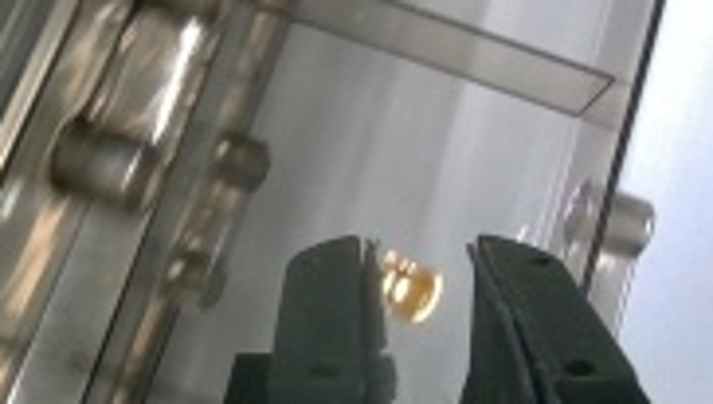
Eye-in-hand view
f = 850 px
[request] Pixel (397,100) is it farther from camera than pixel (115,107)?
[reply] yes
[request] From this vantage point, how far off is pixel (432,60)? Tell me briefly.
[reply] The camera is separated from pixel (432,60) by 19.3 centimeters.
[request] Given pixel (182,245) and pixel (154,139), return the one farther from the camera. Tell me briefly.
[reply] Measured from the camera, the farther of pixel (182,245) and pixel (154,139) is pixel (182,245).
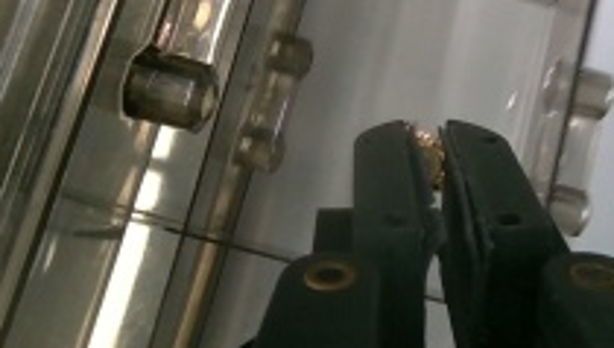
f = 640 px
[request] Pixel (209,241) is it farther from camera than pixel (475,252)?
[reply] yes
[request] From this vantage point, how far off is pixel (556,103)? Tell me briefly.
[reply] The camera is separated from pixel (556,103) by 12.7 centimeters.
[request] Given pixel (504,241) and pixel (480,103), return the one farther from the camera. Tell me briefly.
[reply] Measured from the camera, the farther of pixel (504,241) and pixel (480,103) is pixel (480,103).
